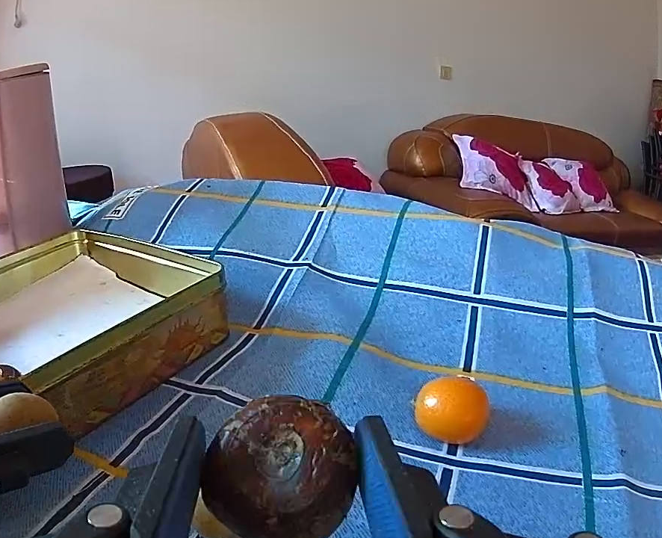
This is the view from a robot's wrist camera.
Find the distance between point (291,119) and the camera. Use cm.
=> Roughly 257cm.
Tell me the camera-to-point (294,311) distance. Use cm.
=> Roughly 34cm.
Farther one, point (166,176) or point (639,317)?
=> Point (166,176).
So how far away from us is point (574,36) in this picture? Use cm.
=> Roughly 291cm.
